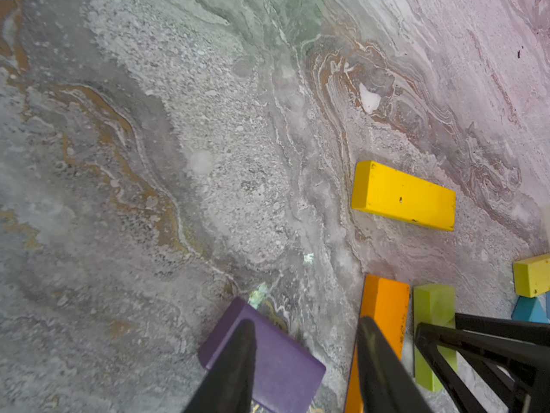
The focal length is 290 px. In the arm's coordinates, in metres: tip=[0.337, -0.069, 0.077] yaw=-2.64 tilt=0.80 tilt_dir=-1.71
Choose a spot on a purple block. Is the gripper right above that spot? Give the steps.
Purple block: at (289, 375)
Where the gripper would land: (240, 287)
Gap right in the picture ≈ 0.020 m
Gap up in the picture ≈ -0.038 m
Picture right, in the arm's axes = (cos(yaw), sin(yaw)) = (cos(-2.64), sin(-2.64)) = (-0.877, -0.481)
Picture up, in the arm's axes = (-sin(yaw), cos(yaw)) = (0.481, -0.877)
Move = gap right · picture right + gap up · picture up = 0.020 · (-0.877, -0.481) + (-0.038) · (0.481, -0.877) = (-0.036, 0.024) m
Target = tip + move = (0.337, -0.069) + (-0.036, 0.024) = (0.301, -0.045) m
Length of the move = √((-0.036)² + 0.024²) = 0.043 m
Lined up (within 0.02 m)? 0.043 ≥ 0.02, so no
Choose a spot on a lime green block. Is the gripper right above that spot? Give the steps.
Lime green block: at (433, 295)
Where the gripper would land: (240, 287)
Gap right in the picture ≈ 0.132 m
Gap up in the picture ≈ -0.018 m
Picture right, in the arm's axes = (cos(yaw), sin(yaw)) = (cos(-2.64), sin(-2.64)) = (-0.877, -0.481)
Picture up, in the arm's axes = (-sin(yaw), cos(yaw)) = (0.481, -0.877)
Move = gap right · picture right + gap up · picture up = 0.132 · (-0.877, -0.481) + (-0.018) · (0.481, -0.877) = (-0.124, -0.048) m
Target = tip + move = (0.337, -0.069) + (-0.124, -0.048) = (0.213, -0.117) m
Length of the move = √((-0.124)² + (-0.048)²) = 0.133 m
Lined up (within 0.02 m)? 0.133 ≥ 0.02, so no
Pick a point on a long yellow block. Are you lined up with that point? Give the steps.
Long yellow block: at (539, 274)
Where the gripper would land: (240, 287)
Gap right in the picture ≈ 0.298 m
Gap up in the picture ≈ -0.021 m, after correcting for the viewing angle (in raw pixels, the point is above the landing spot)
Picture right, in the arm's axes = (cos(yaw), sin(yaw)) = (cos(-2.64), sin(-2.64)) = (-0.877, -0.481)
Picture up, in the arm's axes = (-sin(yaw), cos(yaw)) = (0.481, -0.877)
Move = gap right · picture right + gap up · picture up = 0.298 · (-0.877, -0.481) + (-0.021) · (0.481, -0.877) = (-0.271, -0.125) m
Target = tip + move = (0.337, -0.069) + (-0.271, -0.125) = (0.066, -0.194) m
Length of the move = √((-0.271)² + (-0.125)²) = 0.298 m
Lined up (within 0.02 m)? 0.298 ≥ 0.02, so no
